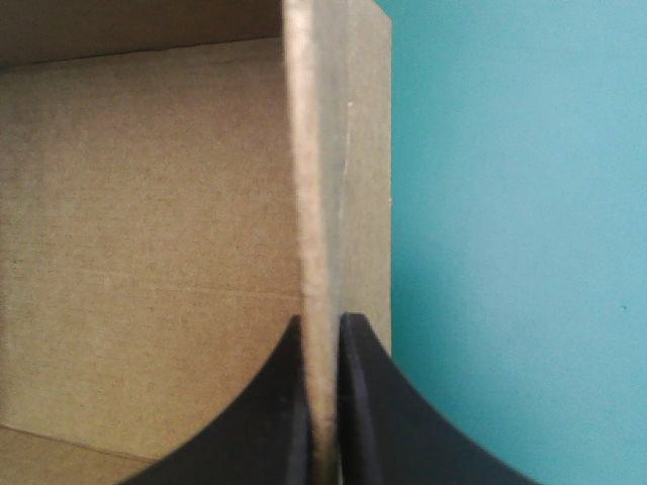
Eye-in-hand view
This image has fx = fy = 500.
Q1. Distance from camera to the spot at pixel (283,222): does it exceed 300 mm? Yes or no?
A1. no

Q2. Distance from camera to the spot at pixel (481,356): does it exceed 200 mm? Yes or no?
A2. yes

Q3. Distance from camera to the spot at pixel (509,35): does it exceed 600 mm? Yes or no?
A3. no

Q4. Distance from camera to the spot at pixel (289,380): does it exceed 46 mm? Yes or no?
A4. yes

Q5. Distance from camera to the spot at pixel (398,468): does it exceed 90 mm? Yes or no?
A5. no

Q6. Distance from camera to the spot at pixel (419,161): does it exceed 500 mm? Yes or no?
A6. no

